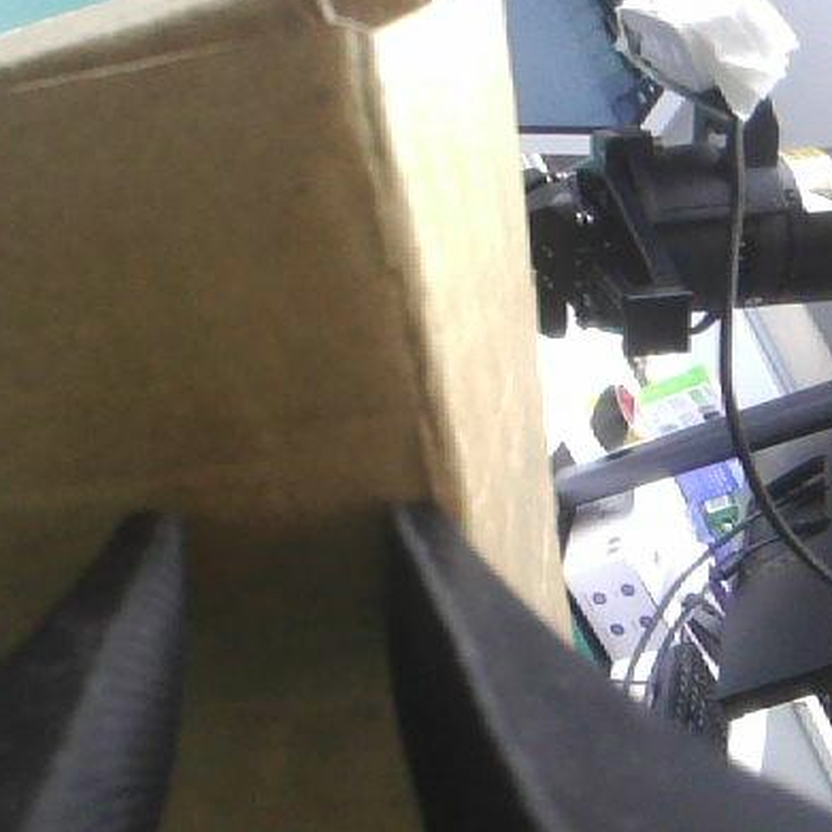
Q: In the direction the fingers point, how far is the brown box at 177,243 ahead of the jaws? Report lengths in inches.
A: 0.2 inches from the fingertips.
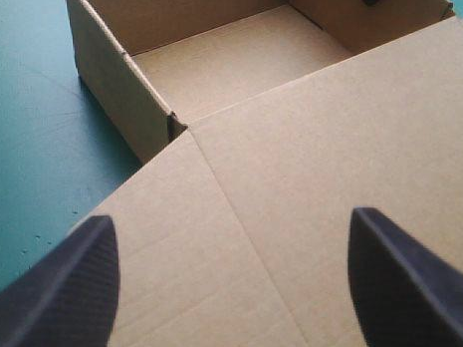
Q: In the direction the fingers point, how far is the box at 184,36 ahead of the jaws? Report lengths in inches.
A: 16.4 inches from the fingertips.
